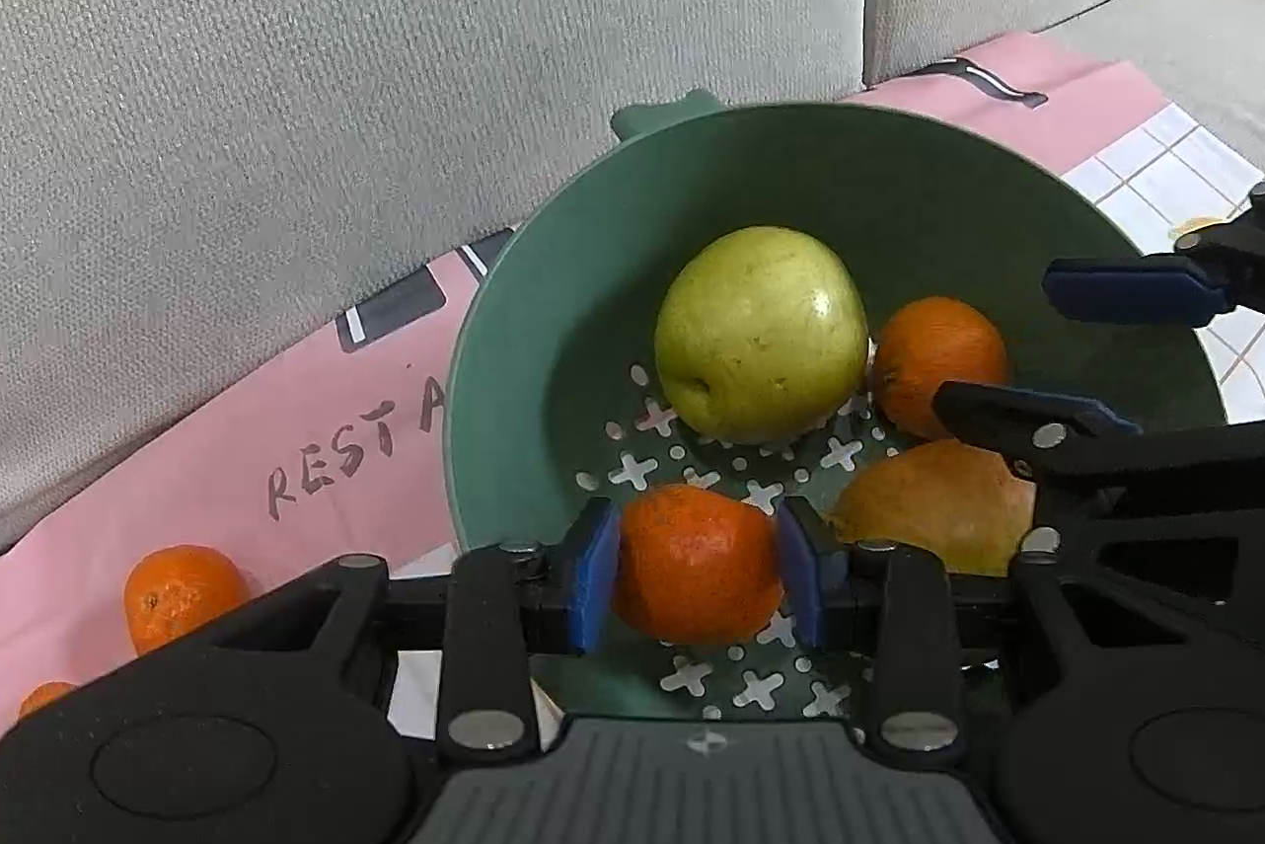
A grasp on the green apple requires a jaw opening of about 6 cm.
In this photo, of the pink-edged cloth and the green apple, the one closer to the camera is the green apple.
